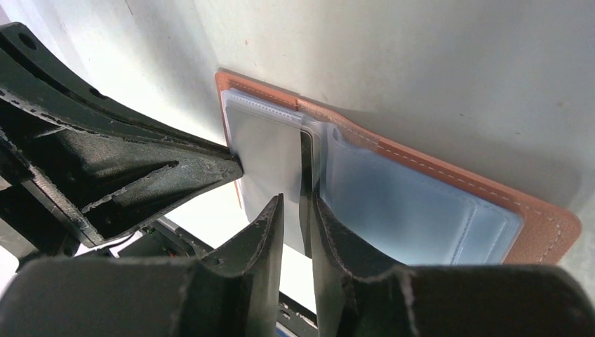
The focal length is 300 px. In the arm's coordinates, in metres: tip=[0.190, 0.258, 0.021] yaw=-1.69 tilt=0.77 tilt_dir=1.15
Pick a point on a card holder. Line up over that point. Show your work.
Card holder: pixel (492, 203)
Going straight down, the gripper lands at: (306, 195)
Gap right in the image ≈ 0.073 m
Gap up in the image ≈ 0.039 m (measured parallel to the ground, though from here the point appears below the landing spot)
Image right, in the arm's axes = (cos(yaw), sin(yaw)) = (cos(-1.69), sin(-1.69)) = (-0.119, -0.993)
Image up, in the arm's axes = (-sin(yaw), cos(yaw)) = (0.993, -0.119)
Move = gap right * image right + gap up * image up = 0.073 * (-0.119, -0.993) + 0.039 * (0.993, -0.119) = (0.030, -0.077) m
New position = tip + move = (0.190, 0.258) + (0.030, -0.077) = (0.220, 0.181) m
Distance to move = sqrt(0.030^2 + (-0.077)^2) = 0.083 m
Lined up before moving (within 0.02 m)? 0.083 >= 0.02, so no
